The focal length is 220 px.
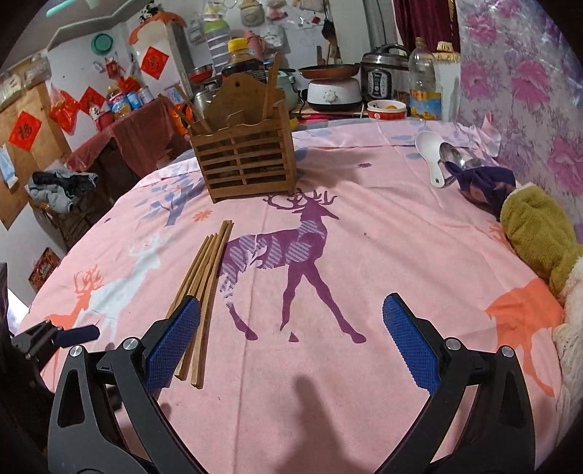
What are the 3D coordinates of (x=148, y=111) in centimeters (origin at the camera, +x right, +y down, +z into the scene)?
(-126.2, -106.3, 145.7)

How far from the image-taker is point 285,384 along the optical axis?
13.0 centimetres

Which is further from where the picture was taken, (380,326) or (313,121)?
(313,121)

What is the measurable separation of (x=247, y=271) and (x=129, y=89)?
10.178ft

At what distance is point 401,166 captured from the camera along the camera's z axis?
13.39 inches

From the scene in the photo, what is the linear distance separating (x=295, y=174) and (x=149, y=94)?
2.117m

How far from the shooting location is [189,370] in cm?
14.4

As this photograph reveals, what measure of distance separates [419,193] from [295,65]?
2.343 metres

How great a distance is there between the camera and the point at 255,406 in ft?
0.389

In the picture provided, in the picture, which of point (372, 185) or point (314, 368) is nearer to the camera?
point (314, 368)

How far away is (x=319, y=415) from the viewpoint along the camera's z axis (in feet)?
0.355

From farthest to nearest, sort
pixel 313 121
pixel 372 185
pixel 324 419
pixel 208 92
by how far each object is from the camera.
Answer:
pixel 208 92 → pixel 313 121 → pixel 372 185 → pixel 324 419

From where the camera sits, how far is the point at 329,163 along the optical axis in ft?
1.284

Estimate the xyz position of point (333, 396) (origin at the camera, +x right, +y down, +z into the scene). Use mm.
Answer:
(27, 108, 117)

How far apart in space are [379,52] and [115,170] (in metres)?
2.498

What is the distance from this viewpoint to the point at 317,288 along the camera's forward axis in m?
0.191

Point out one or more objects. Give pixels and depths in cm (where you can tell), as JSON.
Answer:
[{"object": "metal spoon", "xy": [455, 157], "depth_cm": 31.4}, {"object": "dark cloth", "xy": [484, 182]}, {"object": "white spoon", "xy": [431, 153], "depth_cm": 35.2}]

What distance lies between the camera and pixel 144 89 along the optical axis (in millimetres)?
1421
